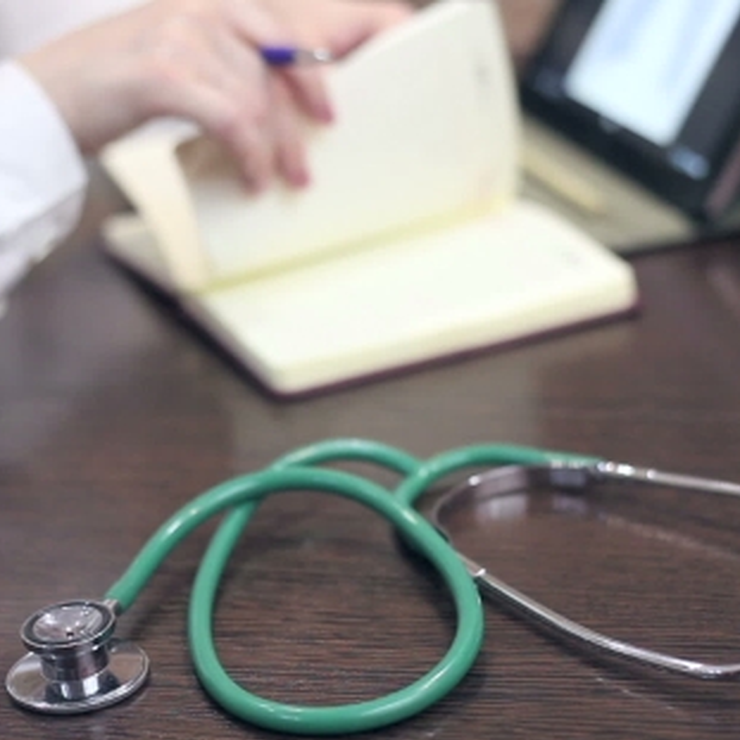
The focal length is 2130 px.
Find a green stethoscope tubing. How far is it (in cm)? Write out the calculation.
Pixel: (348, 488)
Edges: (120, 607), (591, 460)
Span in the image = √((591 − 120)² + (607 − 460)²) = 493 px
Real span ≈ 16.2 cm
Distance = focal length × real span / span in the image = 2130 × 16.2 / 493 = 70.0 cm
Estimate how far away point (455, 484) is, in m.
0.768
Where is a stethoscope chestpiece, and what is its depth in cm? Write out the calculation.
Pixel: (74, 660)
Edges: (8, 672), (143, 653)
Span in the image = √((143 − 8)² + (672 − 653)²) = 136 px
Real span ≈ 4.3 cm
Distance = focal length × real span / span in the image = 2130 × 4.3 / 136 = 67.3 cm
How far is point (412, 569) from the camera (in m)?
0.718
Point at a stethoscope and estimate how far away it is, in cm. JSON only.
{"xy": [122, 669], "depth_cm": 67.0}
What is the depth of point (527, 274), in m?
0.928
